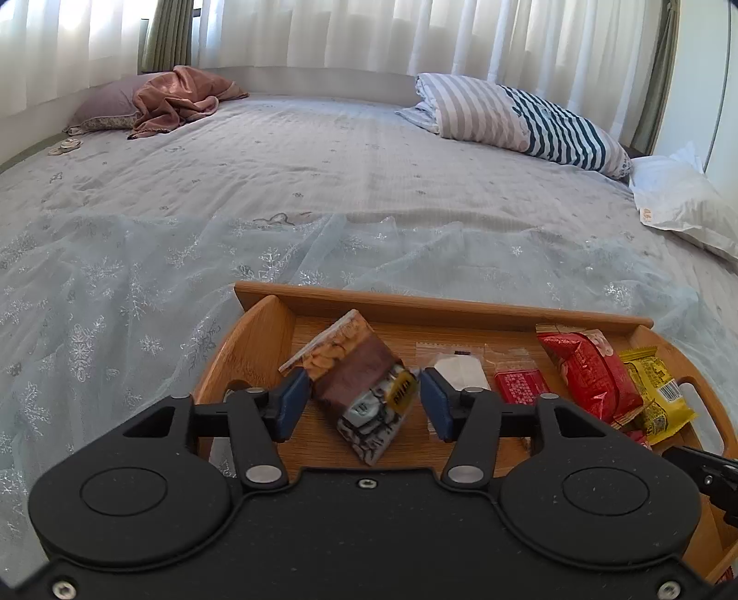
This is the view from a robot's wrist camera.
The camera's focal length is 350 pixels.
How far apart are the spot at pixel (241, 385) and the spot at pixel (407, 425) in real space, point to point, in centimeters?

About 8.6 cm.

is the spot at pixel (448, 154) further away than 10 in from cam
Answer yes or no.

Yes.

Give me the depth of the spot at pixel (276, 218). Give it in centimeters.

About 34.8 cm.

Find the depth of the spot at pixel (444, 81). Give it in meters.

About 0.989 m.

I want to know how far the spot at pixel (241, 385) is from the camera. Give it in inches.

About 6.1 in.

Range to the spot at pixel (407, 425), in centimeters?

About 16.8 cm.

